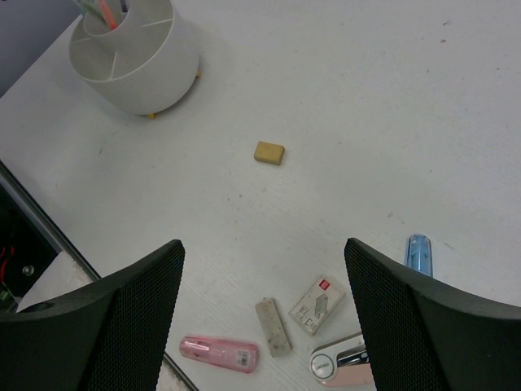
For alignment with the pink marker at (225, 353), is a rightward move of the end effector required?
no
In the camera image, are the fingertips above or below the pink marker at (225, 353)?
above
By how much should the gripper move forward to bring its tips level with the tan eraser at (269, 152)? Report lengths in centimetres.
20.7 cm
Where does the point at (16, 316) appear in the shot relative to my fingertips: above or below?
below
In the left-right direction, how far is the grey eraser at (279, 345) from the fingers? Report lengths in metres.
right 0.014 m
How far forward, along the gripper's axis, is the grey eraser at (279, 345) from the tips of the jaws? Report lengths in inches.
0.4 in
